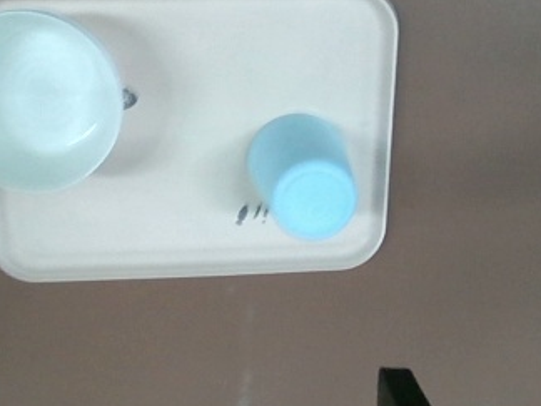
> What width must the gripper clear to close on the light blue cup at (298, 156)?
I'd estimate 6.3 cm.
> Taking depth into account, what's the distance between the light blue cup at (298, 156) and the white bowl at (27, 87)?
approx 19.1 cm
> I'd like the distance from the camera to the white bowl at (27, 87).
44.5 cm from the camera.
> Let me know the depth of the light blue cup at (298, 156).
I'd say 42.2 cm.
